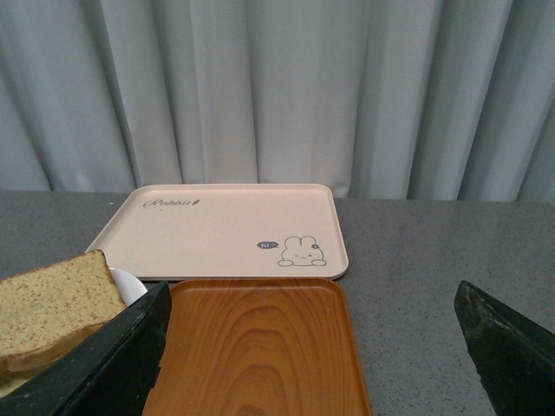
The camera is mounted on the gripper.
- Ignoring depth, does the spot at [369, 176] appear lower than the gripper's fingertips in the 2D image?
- No.
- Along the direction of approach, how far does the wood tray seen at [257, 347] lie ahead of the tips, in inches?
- 6.7 inches.
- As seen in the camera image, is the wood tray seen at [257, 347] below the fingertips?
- Yes.
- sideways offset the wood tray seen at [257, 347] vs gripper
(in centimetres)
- Left: 3.1 centimetres.
